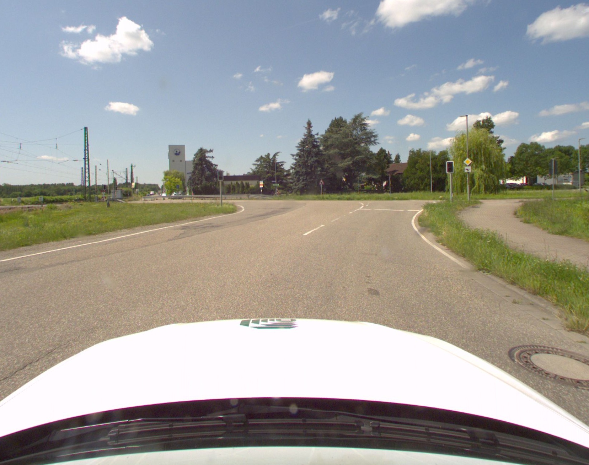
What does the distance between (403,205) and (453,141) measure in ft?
96.1

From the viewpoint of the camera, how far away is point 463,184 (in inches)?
1918

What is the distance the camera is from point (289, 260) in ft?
24.2

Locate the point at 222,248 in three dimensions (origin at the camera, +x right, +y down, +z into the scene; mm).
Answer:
(-1825, 390, 8577)

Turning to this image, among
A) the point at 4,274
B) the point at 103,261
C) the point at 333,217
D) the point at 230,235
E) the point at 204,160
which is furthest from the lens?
the point at 204,160

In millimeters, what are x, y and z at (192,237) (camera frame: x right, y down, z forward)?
(-3179, 136, 10476)

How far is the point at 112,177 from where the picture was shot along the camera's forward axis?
191 feet

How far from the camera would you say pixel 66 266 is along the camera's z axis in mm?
6535

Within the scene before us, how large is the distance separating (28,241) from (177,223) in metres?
6.34

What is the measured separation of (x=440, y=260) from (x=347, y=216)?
970 centimetres

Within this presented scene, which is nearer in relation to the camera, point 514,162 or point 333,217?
point 333,217

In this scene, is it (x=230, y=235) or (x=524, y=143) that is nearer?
(x=230, y=235)

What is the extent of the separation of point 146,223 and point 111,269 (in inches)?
362

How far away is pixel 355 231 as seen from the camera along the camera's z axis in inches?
480

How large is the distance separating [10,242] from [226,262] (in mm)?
7015

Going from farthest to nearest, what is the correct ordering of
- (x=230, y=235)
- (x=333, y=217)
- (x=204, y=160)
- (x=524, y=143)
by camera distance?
(x=524, y=143), (x=204, y=160), (x=333, y=217), (x=230, y=235)

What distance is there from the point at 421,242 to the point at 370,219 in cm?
611

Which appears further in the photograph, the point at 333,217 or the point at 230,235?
the point at 333,217

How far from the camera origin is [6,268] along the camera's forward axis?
6.28 metres

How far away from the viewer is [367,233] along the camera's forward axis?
11690mm

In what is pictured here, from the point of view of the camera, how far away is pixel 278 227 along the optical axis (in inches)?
509

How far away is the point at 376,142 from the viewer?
72.2 m

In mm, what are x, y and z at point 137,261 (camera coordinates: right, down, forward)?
(-3263, 584, 6998)
